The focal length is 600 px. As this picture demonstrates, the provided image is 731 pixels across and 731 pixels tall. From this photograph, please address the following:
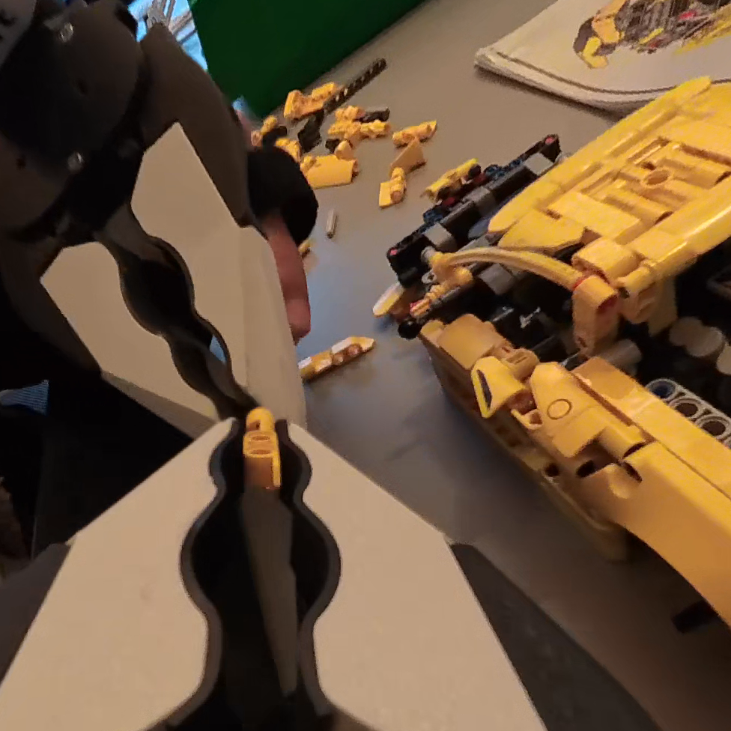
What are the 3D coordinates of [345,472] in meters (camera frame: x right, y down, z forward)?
(-0.004, 0.021, 0.113)

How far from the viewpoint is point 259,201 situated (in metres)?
0.19

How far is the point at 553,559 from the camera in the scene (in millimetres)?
188

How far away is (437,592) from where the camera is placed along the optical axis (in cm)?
8.4

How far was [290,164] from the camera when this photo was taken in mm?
197

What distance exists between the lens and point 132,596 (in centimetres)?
7.6

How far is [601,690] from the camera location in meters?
0.07

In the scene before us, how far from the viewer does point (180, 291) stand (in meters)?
0.20

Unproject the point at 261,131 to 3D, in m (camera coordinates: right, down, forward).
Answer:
(-0.097, -0.192, 0.564)

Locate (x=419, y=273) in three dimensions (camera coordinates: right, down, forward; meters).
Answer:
(0.021, -0.038, 0.303)

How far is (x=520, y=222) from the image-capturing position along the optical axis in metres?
0.20

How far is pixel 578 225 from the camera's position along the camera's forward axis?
7.26 inches
